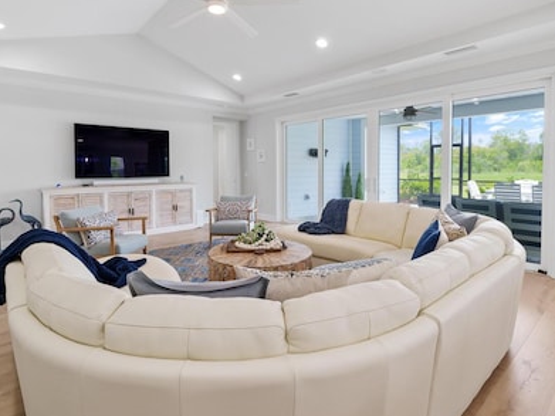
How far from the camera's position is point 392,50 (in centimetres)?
442

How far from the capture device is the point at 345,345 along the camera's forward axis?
3.46 ft

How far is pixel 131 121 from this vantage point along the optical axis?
6257mm

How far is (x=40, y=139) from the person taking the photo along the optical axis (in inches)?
210

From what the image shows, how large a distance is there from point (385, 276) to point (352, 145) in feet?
16.2

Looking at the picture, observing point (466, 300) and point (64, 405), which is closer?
point (64, 405)

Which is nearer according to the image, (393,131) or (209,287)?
(209,287)

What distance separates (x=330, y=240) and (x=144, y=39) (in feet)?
15.4

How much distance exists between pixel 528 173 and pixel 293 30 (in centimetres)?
351

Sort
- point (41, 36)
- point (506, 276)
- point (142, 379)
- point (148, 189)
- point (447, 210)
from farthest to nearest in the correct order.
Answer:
point (148, 189) → point (41, 36) → point (447, 210) → point (506, 276) → point (142, 379)

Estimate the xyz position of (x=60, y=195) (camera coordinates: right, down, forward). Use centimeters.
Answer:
(-333, -22, 523)

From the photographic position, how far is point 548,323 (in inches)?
108

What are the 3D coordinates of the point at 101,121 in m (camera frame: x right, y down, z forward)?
(-3.11, -1.56, 5.92)

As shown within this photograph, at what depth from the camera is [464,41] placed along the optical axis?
3693 millimetres

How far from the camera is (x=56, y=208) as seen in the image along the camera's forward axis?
522 cm

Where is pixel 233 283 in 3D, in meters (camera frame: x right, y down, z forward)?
(-0.16, 0.27, 1.27)

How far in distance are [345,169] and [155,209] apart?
3.60m

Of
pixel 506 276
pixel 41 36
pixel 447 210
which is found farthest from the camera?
pixel 41 36

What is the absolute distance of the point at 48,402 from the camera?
1104mm

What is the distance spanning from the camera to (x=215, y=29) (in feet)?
16.0

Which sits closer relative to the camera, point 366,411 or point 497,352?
point 366,411

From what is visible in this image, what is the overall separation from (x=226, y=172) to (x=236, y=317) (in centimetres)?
734

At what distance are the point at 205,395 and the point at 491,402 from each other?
1.74 meters
